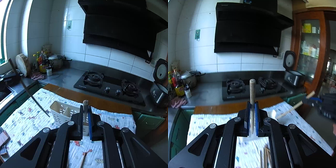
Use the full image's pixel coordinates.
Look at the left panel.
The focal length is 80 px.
I'd like the distance from the camera to the spot at pixel (x=134, y=108). [centimeters] Round it. Number only.
57
camera to the spot at pixel (x=75, y=48) distance pls
[centimeters] Round it. Number only.
104
What's the z-distance of the spot at pixel (x=54, y=103) from the camera in centimeters? Round it. Number only.
35
From the spot at pixel (x=54, y=103), how far is the spot at pixel (x=134, y=108) in centimeters? Round it. Number only.
62
How much extra distance from the camera does the spot at pixel (x=56, y=28) have compared with the spot at pixel (x=63, y=109) in centimeters? Round it. Number only.
58
